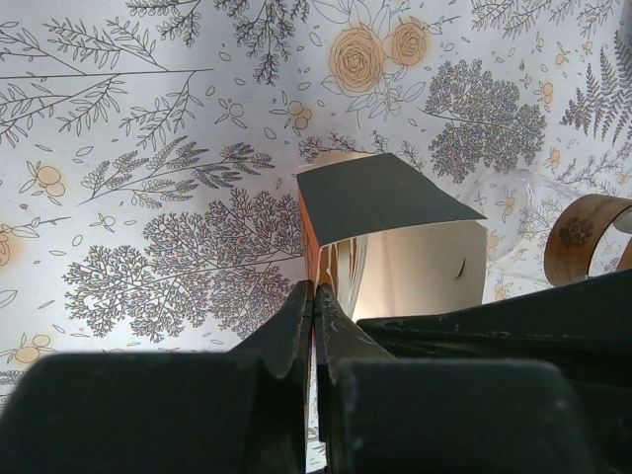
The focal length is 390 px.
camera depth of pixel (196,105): 22 cm
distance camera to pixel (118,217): 22 cm
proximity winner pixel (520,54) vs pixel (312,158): pixel (312,158)
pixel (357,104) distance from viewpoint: 26 cm
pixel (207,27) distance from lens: 21 cm
